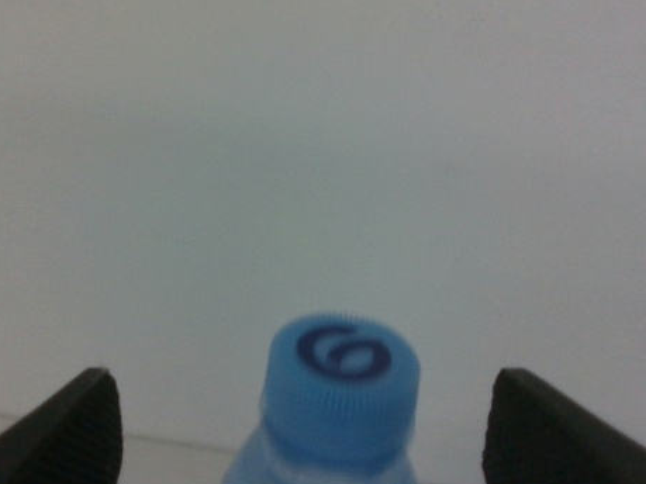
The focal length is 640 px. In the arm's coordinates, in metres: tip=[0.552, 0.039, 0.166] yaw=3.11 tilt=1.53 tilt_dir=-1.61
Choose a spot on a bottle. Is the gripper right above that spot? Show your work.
Bottle: pixel (328, 439)
Spot straight below the gripper: (303, 451)
Error right in the picture: about 0.005 m
Error up in the picture: about 0.003 m
Picture right, in the arm's axes = (cos(yaw), sin(yaw)) = (cos(3.11), sin(3.11)) = (-1.000, 0.032)
Picture up, in the arm's axes = (-sin(yaw), cos(yaw)) = (-0.032, -1.000)
Move = error right * picture right + error up * picture up = 0.005 * (-1.000, 0.032) + 0.003 * (-0.032, -1.000) = (-0.005, -0.003) m
Target = tip + move = (0.552, 0.039) + (-0.005, -0.003) = (0.547, 0.036) m
Distance to move = sqrt((-0.005)^2 + (-0.003)^2) = 0.006 m
Lined up (within 0.02 m)? 0.006 < 0.02, so yes
